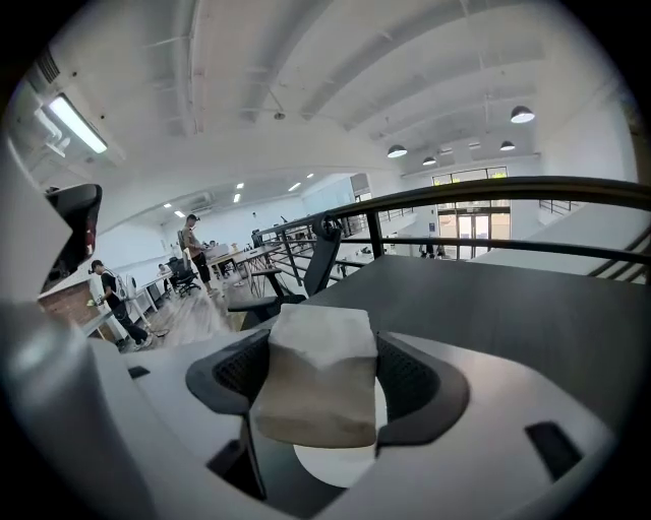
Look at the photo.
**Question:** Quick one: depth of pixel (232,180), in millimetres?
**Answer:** Approx. 2843 mm.

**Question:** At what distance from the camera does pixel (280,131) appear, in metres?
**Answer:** Approx. 3.222 m.

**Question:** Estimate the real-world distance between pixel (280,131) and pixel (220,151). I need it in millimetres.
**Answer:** Approx. 1630 mm.

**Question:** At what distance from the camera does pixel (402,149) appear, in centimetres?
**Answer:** Approx. 326.5 cm.

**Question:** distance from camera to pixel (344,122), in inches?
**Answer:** Approx. 155.7 in.

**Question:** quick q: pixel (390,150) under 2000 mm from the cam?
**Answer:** No.

